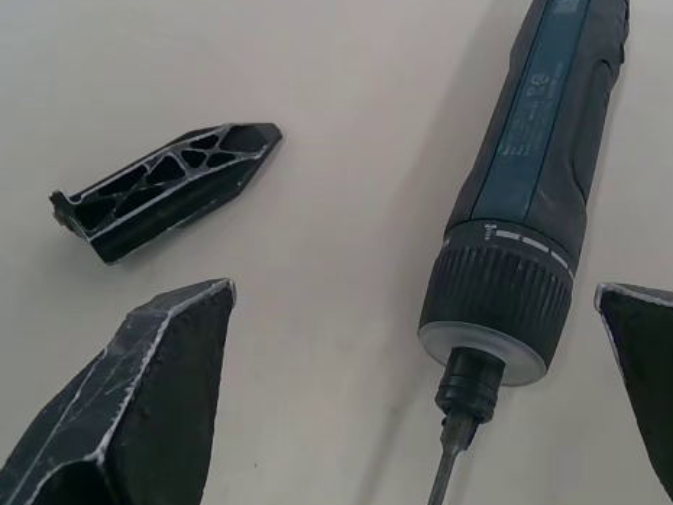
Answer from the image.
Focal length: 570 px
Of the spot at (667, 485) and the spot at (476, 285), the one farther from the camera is the spot at (476, 285).
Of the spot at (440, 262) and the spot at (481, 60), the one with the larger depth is the spot at (481, 60).
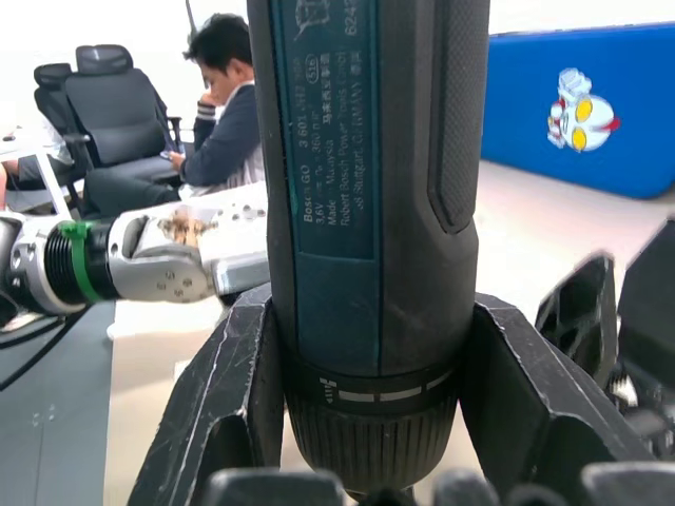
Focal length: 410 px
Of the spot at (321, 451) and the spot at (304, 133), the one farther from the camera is the spot at (321, 451).
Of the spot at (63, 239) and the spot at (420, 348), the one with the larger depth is the spot at (63, 239).
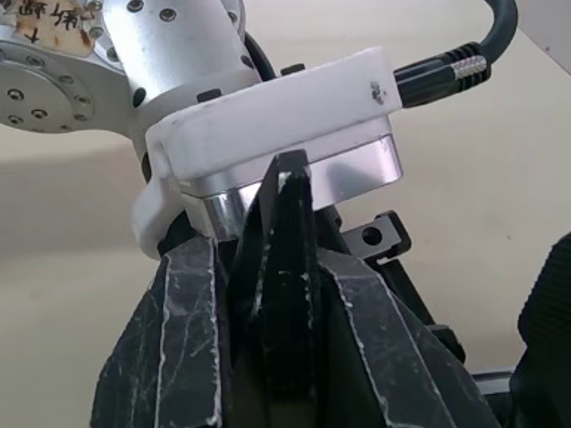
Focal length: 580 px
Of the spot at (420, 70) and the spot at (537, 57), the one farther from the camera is the spot at (537, 57).
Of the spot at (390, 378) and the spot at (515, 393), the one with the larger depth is the spot at (515, 393).
